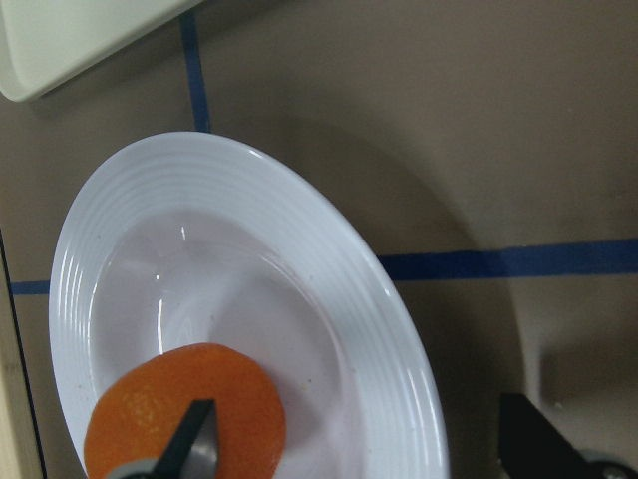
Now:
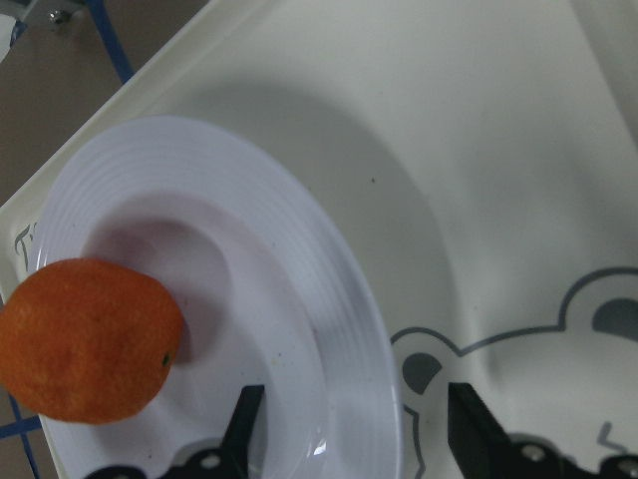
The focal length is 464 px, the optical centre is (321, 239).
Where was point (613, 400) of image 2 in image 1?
out of view
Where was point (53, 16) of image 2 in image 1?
out of view
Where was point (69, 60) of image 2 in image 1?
out of view
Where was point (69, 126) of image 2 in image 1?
out of view
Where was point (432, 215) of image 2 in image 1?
out of view
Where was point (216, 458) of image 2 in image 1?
on the gripper
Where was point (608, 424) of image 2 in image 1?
out of view
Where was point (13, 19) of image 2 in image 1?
out of view
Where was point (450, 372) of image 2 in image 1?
moved
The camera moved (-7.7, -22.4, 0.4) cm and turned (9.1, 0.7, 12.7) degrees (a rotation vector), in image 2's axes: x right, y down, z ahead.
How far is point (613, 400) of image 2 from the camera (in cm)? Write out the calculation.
Same point in image 1: out of view, so can't triangulate
Depth ≈ 14.4 cm
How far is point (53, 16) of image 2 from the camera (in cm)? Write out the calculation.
Same point in image 1: out of view, so can't triangulate
Depth ≈ 27.4 cm
